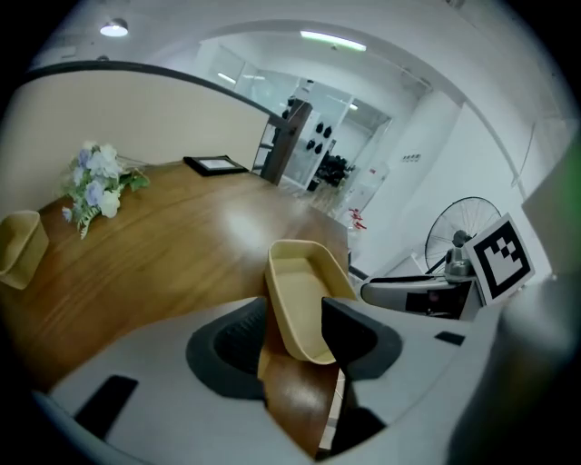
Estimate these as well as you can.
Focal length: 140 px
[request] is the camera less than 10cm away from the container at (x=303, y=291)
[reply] No
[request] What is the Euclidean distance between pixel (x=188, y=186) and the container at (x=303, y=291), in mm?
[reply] Around 343mm
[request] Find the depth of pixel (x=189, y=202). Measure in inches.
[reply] Around 9.4in
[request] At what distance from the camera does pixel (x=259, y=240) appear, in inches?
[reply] Around 9.8in
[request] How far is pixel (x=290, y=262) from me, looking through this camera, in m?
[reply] Around 0.236m
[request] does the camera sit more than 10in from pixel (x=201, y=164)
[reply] Yes
